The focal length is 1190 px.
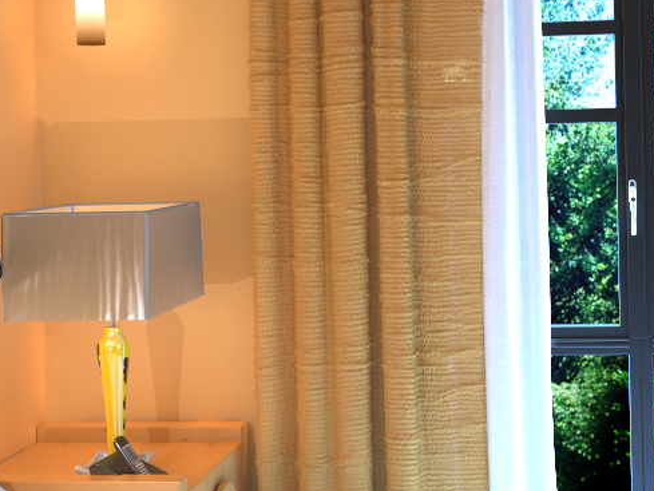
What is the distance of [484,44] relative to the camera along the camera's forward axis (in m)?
3.62

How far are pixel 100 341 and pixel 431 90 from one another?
4.07 ft

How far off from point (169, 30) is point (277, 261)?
87 cm

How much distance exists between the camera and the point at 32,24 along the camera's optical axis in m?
4.06

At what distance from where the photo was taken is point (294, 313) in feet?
12.4

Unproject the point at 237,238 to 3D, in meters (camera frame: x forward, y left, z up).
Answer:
(4.00, 0.29, 0.02)

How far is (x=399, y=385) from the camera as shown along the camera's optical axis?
12.1 feet

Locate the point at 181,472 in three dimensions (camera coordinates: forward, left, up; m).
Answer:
(3.63, 0.42, -0.67)

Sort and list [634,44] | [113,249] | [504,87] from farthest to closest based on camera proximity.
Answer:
[634,44]
[504,87]
[113,249]

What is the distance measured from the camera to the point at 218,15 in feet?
12.9

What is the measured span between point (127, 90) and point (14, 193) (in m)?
0.49

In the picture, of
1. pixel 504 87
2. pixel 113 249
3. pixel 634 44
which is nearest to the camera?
pixel 113 249

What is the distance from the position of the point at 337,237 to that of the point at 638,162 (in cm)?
107

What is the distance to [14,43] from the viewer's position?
12.9 feet

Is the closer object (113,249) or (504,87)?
(113,249)

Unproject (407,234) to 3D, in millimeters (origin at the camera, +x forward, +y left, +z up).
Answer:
(3671, -248, 33)

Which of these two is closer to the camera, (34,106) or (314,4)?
(314,4)

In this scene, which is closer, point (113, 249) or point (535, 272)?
point (113, 249)

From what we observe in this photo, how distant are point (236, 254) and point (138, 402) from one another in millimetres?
601

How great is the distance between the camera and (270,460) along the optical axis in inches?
151

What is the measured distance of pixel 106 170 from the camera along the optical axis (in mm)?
4064

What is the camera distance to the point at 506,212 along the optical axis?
12.0 feet

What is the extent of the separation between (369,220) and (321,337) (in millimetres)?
397
